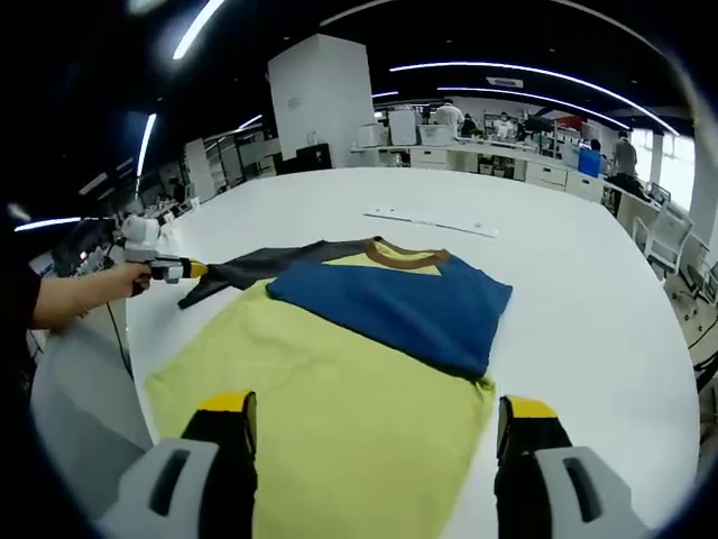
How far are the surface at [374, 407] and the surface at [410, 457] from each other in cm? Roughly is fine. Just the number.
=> 5
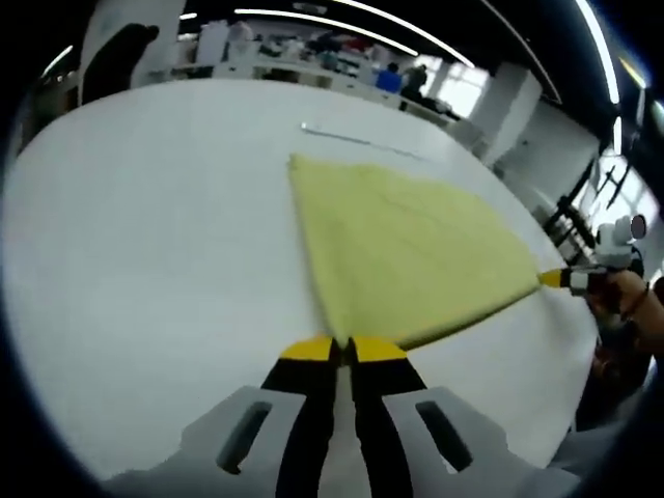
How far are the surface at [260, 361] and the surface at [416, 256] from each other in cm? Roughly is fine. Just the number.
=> 14
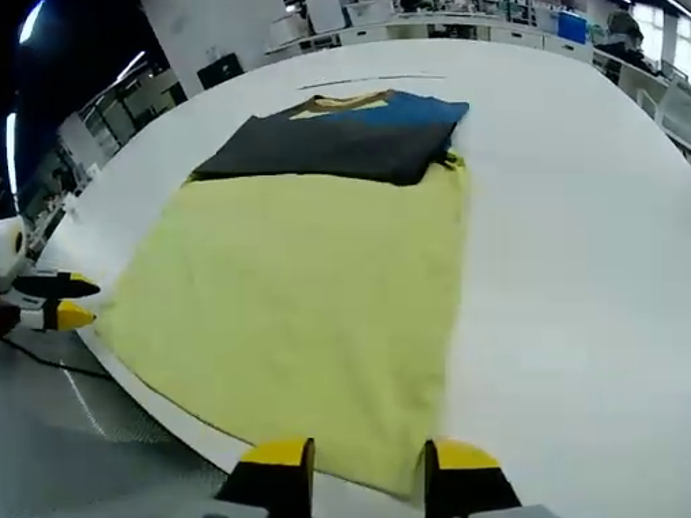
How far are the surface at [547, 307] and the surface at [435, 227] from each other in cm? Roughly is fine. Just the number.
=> 9
